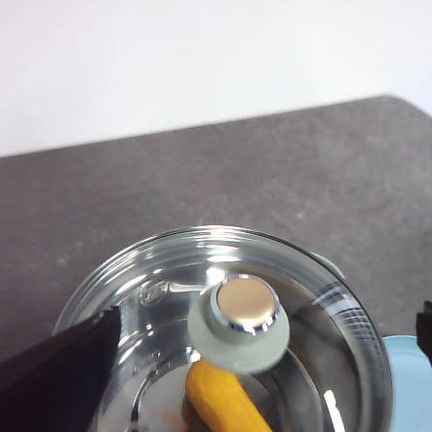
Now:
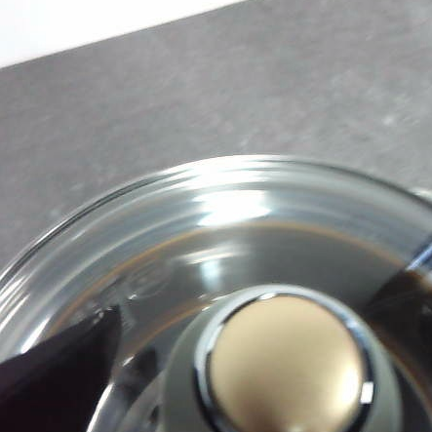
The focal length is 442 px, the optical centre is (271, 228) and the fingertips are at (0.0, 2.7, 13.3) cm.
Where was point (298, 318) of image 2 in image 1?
[252, 286]
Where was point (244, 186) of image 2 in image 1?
[222, 243]
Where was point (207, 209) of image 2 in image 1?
[203, 252]
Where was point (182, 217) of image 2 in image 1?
[190, 255]
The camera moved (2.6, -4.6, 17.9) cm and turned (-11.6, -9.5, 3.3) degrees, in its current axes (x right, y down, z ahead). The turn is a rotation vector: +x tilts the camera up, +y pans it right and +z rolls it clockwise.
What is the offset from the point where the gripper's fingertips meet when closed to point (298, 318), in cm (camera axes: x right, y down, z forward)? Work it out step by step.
Match in image 1: (252, 286)
Lens distortion: small
With the camera's turn undone = (252, 286) rotated by (11.6, 9.5, -3.3) degrees = (326, 195)
Parallax in y = 195 - 318 = -123 px
Pixels from centre = 195 - 228 = -33 px
Depth = (focal length × move down - pixels from centre × move ahead) / parallax = (442 × (-4.6) - (-33) × 17.9) / (-123) = (-2033.2 - (-590.7)) / (-123) = -1442.5 / (-123) = 11.7 cm
Right of the camera = (x - centre x) × depth / focal length = (298 - 271) × 11.7 / 442 = 0.7 cm
Down from the camera = (y - centre y) × depth / focal length = (318 - 228) × 11.7 / 442 = 2.4 cm
From the fingertips = (right, down, depth) - fingertips = (0.7, 2.4, 11.7) - (0.0, 2.7, 13.3) = (0.7, -0.3, -1.6) cm
Between the fingers? yes
